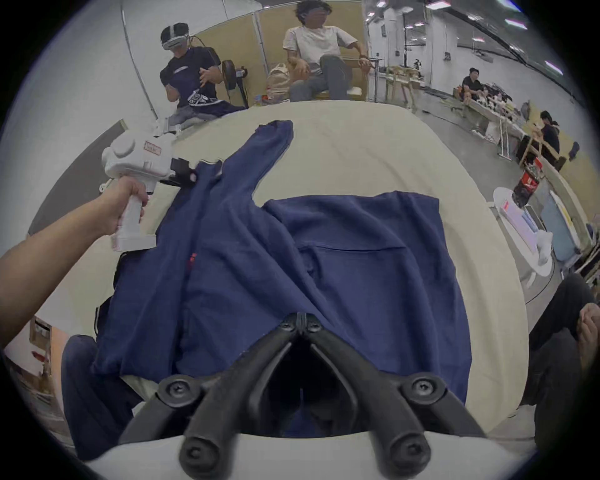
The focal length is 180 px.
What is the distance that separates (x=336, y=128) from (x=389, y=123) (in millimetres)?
211

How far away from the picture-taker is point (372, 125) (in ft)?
1.522

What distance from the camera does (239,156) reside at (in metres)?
0.358

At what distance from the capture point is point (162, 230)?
0.875 ft

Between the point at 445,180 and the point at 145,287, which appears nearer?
the point at 145,287

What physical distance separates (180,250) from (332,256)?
0.724 feet

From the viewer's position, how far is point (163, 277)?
0.201m

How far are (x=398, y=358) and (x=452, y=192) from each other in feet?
1.064

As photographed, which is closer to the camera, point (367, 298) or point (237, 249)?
point (367, 298)

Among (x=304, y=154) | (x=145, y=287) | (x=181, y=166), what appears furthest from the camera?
(x=304, y=154)

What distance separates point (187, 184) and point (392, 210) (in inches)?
15.39

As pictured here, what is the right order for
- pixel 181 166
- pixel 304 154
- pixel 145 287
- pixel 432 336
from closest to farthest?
pixel 432 336 < pixel 145 287 < pixel 181 166 < pixel 304 154

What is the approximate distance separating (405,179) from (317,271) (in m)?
0.256

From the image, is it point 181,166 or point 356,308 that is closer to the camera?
point 356,308

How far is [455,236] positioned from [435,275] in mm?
99

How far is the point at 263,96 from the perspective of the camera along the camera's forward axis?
129.4 cm

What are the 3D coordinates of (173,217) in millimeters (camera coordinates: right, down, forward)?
(-241, -44, 283)

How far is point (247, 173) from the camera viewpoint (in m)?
0.328

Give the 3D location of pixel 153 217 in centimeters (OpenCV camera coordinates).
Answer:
(-36.4, -5.5, 34.3)

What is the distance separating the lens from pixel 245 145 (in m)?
0.396

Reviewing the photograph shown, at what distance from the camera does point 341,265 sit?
0.203 metres

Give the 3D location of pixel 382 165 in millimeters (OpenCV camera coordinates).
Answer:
(172, -155, 325)

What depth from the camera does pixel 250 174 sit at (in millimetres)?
326
